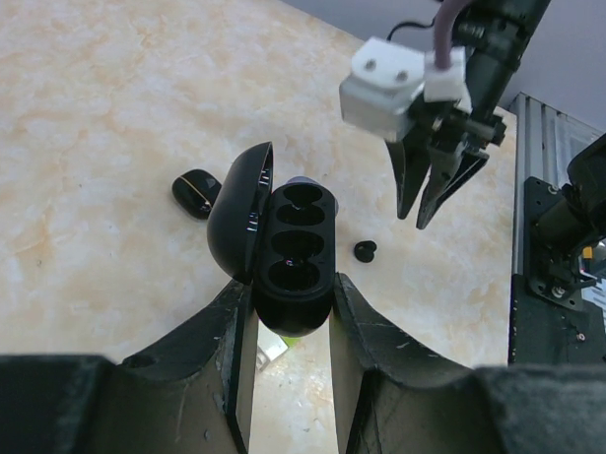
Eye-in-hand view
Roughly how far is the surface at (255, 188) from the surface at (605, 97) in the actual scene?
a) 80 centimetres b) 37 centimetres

a

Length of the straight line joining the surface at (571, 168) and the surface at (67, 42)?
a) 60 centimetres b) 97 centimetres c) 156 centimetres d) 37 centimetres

a

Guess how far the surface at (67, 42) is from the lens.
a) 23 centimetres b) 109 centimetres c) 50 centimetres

c

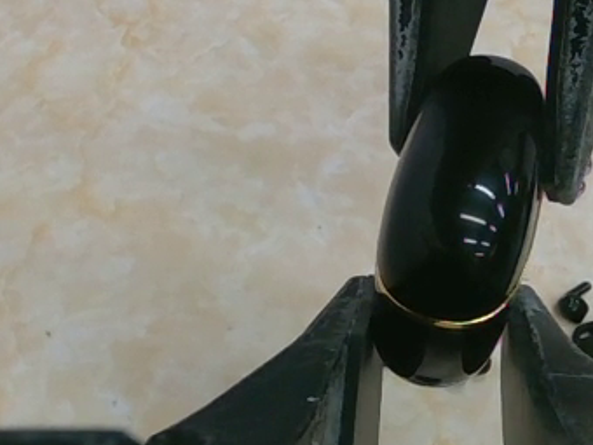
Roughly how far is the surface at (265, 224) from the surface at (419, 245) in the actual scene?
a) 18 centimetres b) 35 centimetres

b

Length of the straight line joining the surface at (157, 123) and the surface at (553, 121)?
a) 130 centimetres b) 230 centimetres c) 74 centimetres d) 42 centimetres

d

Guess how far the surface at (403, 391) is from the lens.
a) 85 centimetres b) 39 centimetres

b

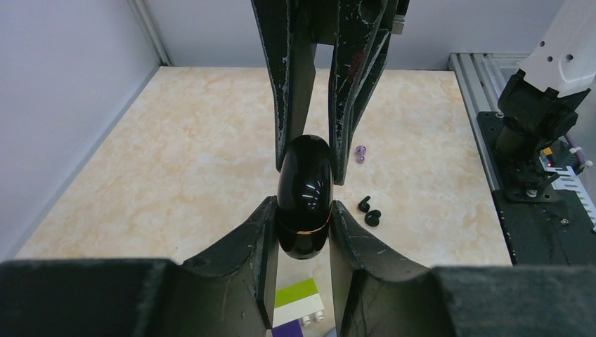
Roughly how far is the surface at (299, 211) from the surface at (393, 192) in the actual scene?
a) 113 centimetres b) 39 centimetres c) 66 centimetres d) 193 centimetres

b

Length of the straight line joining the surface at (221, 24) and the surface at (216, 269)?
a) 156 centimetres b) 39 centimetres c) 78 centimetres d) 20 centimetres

c

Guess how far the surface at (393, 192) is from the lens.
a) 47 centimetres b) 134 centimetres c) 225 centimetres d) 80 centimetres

a

